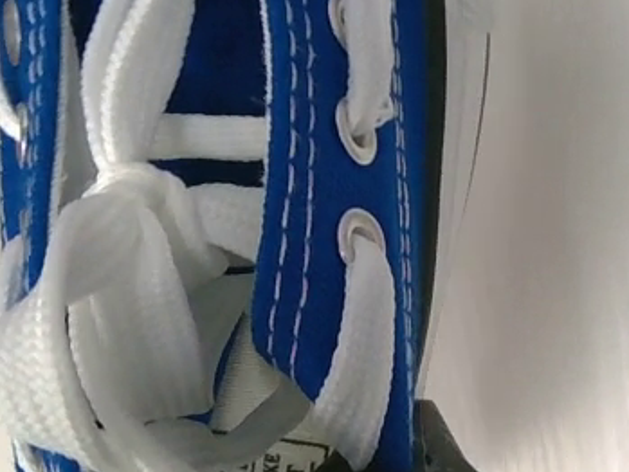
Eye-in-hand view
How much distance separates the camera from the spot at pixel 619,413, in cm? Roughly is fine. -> Roughly 22 cm
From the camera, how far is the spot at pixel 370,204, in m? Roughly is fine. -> Roughly 0.11 m
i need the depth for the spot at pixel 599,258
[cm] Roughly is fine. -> Roughly 22 cm
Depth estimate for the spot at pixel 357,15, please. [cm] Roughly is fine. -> Roughly 11 cm
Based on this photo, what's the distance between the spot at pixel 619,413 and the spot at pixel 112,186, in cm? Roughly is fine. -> Roughly 18 cm
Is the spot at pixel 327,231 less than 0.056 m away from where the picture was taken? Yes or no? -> No
